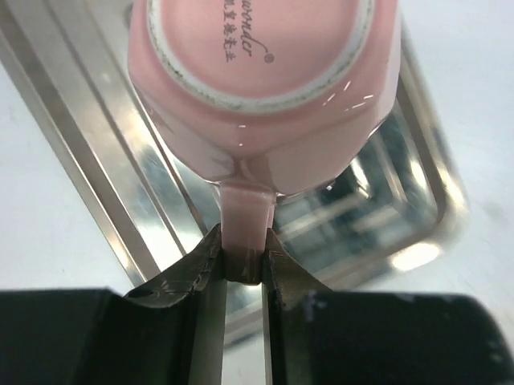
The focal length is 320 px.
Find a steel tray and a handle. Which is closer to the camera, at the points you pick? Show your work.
Steel tray: at (97, 160), depth: about 23.4 cm
Handle: at (244, 216), depth: about 11.0 cm
Depths: 11.0 < 23.4
Answer: handle
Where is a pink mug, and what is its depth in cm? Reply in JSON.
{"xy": [266, 88], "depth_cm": 8.6}
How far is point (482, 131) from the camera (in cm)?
24.7
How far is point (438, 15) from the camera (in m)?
0.232
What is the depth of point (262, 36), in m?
0.085
